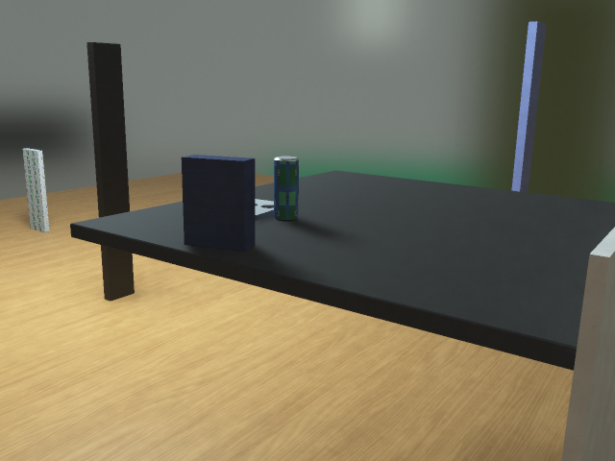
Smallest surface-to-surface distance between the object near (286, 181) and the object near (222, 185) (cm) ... 19.8 centimetres
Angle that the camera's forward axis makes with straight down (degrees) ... 76 degrees
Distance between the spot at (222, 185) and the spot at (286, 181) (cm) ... 24.7 centimetres
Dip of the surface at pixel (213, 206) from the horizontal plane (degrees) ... 90 degrees
